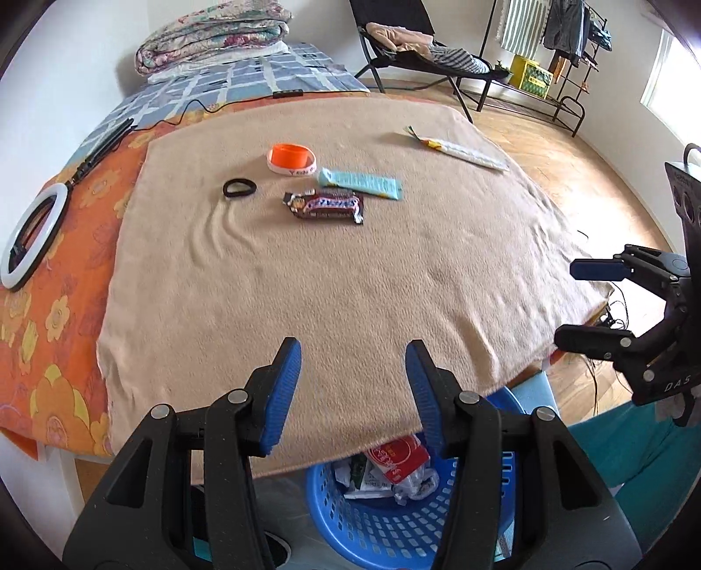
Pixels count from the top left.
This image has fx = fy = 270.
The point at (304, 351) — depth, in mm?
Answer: Approximately 201 mm.
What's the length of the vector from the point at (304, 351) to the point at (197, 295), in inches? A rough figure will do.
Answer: It comes to 4 in.
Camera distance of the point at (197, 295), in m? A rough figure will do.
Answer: About 0.21 m.
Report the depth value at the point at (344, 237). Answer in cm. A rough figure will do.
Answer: It's 26 cm away.
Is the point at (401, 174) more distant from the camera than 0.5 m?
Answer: no
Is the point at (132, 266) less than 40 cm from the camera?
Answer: yes
